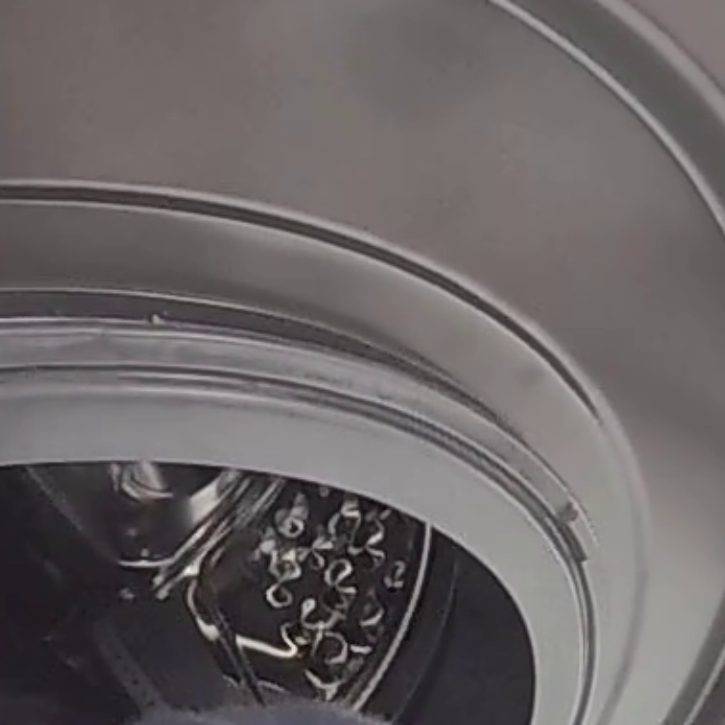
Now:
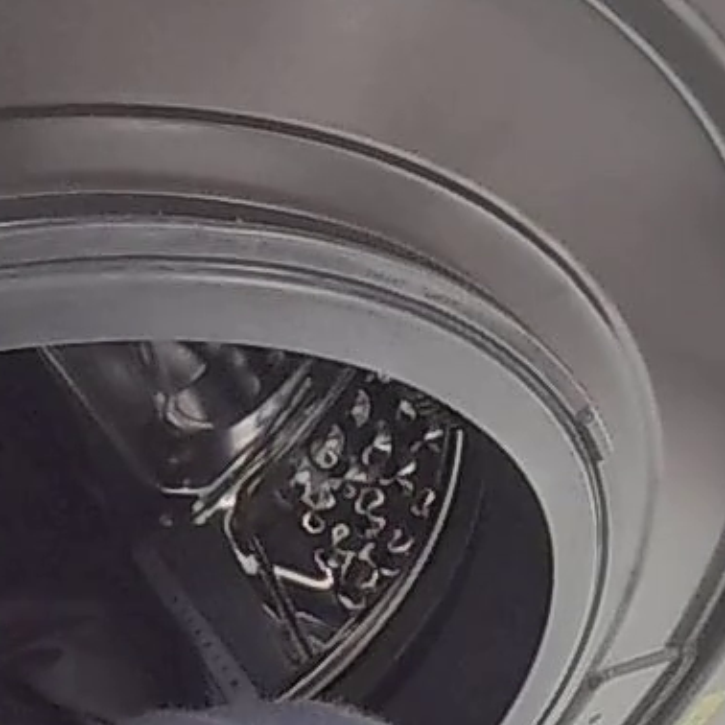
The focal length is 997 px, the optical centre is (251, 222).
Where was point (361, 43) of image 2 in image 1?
[294, 102]
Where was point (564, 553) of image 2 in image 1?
[547, 657]
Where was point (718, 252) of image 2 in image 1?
[713, 322]
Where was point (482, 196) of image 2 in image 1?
[444, 275]
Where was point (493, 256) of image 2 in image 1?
[459, 342]
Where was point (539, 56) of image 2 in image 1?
[507, 111]
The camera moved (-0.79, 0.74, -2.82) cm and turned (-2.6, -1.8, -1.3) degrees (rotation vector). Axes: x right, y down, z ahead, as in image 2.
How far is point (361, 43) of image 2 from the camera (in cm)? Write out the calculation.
Same point in image 1: (294, 102)
Lens distortion: small
With the camera's turn undone = (294, 102) rotated by (2.6, 1.8, 1.3) degrees = (329, 57)
Disparity in x = 329 - 361 = -32 px
Pixels from centre = 329 - 251 = 78 px
Depth = (focal length × move right - pixels from centre × move ahead) / disparity = (997 × (-0.79) - 78 × (-2.82)) / (-32) = (-787.63 - (-219.96)) / (-32) = -567.67 / (-32) = 17.7 cm
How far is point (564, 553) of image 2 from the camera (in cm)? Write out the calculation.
Same point in image 1: (547, 657)
Lens distortion: too large to triangulate
Depth ≈ 25.2 cm
